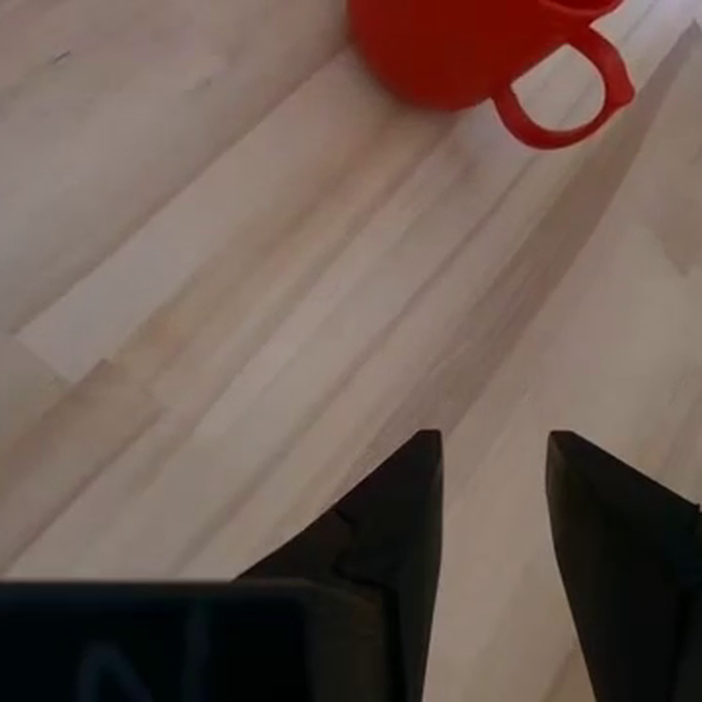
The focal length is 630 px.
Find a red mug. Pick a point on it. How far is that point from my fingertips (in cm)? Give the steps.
Where the fingertips would meet: at (507, 468), depth ≈ 11.0 cm
Red mug: at (447, 49), depth ≈ 24.4 cm
Ahead = object depth − fingertip depth = 24.4 − 11.0 = 13.4 cm
Right of the fingertips ≈ -1.1 cm
Down from the fingertips ≈ -13.9 cm
Total distance = √(ahead² + right² + down²) = √(13.4² + (-1.1)² + (-13.9)²) = 19.3 cm
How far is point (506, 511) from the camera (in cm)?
28.8
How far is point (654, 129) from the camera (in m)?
0.375
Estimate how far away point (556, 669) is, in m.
0.292
